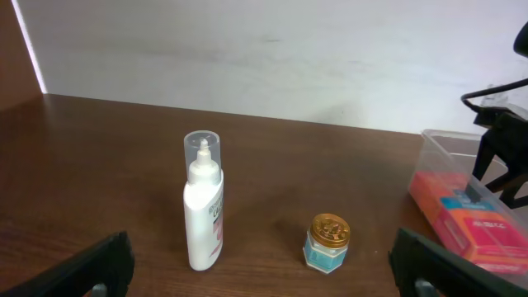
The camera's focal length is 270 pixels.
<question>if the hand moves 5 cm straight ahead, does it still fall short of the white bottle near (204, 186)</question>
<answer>yes</answer>
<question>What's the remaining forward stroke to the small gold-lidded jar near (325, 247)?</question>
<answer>4.8 in</answer>
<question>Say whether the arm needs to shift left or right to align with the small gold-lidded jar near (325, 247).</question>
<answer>right</answer>
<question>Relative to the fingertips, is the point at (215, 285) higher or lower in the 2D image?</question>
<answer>lower</answer>
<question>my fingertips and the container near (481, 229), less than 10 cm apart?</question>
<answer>no</answer>
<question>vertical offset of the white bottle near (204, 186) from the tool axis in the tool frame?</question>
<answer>down 2.2 in</answer>
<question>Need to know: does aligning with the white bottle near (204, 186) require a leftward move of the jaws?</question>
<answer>yes</answer>
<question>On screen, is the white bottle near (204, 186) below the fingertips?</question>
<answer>no</answer>
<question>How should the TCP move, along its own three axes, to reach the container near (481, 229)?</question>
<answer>right 9.5 in / down 5.4 in / forward 6.1 in</answer>
